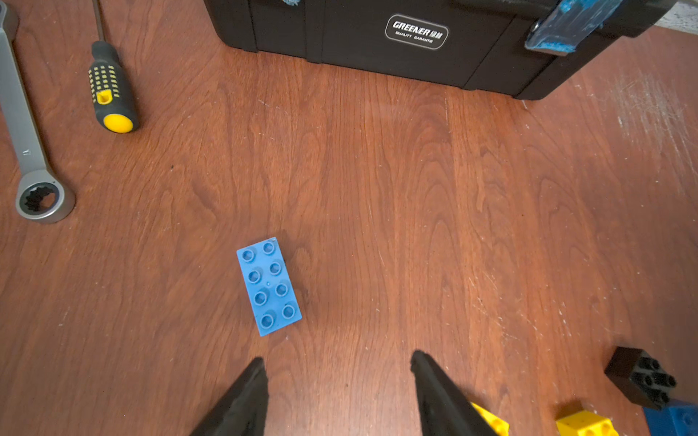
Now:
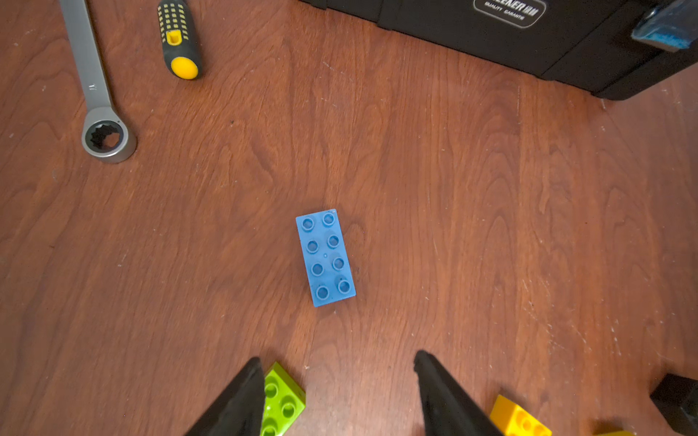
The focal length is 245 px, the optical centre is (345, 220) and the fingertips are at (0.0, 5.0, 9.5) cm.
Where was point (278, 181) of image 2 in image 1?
[221, 217]
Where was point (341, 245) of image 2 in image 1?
[284, 271]
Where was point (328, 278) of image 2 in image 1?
[272, 305]
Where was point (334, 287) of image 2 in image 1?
[278, 314]
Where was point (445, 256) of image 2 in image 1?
[392, 266]
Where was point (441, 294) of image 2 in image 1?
[392, 303]
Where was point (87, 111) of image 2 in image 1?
[21, 176]
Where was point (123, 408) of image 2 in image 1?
out of view
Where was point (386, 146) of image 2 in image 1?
[325, 169]
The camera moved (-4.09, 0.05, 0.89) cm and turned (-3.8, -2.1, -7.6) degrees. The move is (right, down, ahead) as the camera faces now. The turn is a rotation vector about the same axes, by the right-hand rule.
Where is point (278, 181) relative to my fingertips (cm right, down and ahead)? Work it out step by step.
Same point in image 1: (221, 217)
Lens distortion: small
Without the rotation = (221, 217) rotated by (3.8, 2.1, 7.6) degrees = (234, 185)
Disparity in x = 234 - 278 = -44 px
Pixels from centre = 234 - 345 = -111 px
Depth = (focal length * move right - pixels from centre * move ahead) / disparity = (245 * (-4.09) - (-111) * 0.89) / (-44) = (-1002.05 - (-98.79)) / (-44) = -903.26 / (-44) = 20.5 cm
Right of the camera ~ -5.6 cm
Down from the camera ~ -3.0 cm
Offset = (right, down, depth) - fingertips = (-5.6, -3.0, 20.5) - (0.0, 5.0, 9.5) = (-5.6, -8.0, 11.0) cm
Is that point where the fingertips would close? no
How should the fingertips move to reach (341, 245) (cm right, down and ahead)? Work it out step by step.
Same point in image 1: (284, 271)
Lens distortion: small
Without the rotation = (284, 271) rotated by (3.8, 2.1, 7.6) degrees = (289, 246)
Disparity in x = 289 - 341 = -52 px
Pixels from centre = 289 - 345 = -56 px
Depth = (focal length * move right - pixels from centre * move ahead) / disparity = (245 * (-4.09) - (-56) * 0.89) / (-52) = (-1002.05 - (-49.84)) / (-52) = -952.21 / (-52) = 18.3 cm
Right of the camera ~ -0.3 cm
Down from the camera ~ 1.7 cm
Offset = (right, down, depth) - fingertips = (-0.3, 1.7, 18.3) - (0.0, 5.0, 9.5) = (-0.3, -3.3, 8.8) cm
Is that point where the fingertips would close? no
